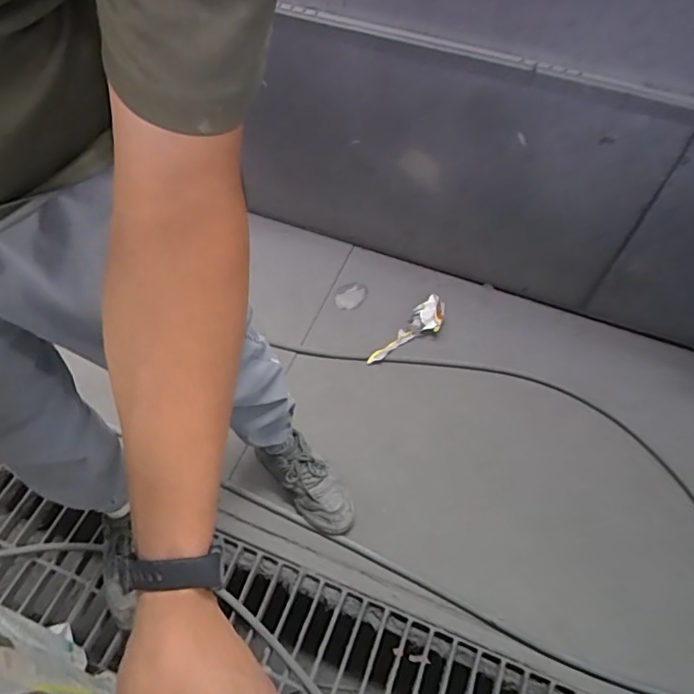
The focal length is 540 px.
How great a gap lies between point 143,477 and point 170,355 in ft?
0.236

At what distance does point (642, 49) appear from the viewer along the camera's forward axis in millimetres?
712

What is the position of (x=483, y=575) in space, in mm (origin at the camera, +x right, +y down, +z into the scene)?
(267, 449, 1057)

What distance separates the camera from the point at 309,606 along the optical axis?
39.72 inches

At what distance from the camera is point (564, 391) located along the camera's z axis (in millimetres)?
1302

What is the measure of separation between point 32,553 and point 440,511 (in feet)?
2.625

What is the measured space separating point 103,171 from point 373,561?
86.3cm

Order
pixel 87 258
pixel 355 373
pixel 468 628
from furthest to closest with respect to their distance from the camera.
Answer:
pixel 355 373 > pixel 468 628 > pixel 87 258

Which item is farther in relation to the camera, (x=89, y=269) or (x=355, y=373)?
(x=355, y=373)

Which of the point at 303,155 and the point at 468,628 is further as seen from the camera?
the point at 303,155

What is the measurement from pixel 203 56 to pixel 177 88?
0.022m

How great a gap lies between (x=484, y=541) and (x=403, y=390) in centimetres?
36.3

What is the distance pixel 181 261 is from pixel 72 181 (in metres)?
0.163

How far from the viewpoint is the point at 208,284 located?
323mm

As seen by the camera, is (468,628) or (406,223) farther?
(406,223)

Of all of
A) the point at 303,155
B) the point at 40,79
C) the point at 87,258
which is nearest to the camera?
the point at 40,79

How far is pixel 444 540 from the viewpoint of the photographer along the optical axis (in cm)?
108.9

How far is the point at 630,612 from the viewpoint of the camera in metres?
1.181

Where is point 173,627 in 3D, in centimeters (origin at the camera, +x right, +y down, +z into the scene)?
(-9.3, 15.0, 28.9)

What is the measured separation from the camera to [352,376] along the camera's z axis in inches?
48.88

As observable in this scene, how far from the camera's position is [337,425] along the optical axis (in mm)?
1186

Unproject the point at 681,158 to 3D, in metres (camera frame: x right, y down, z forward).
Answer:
(0.468, -0.264, 0.755)

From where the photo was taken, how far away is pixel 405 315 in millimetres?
1281
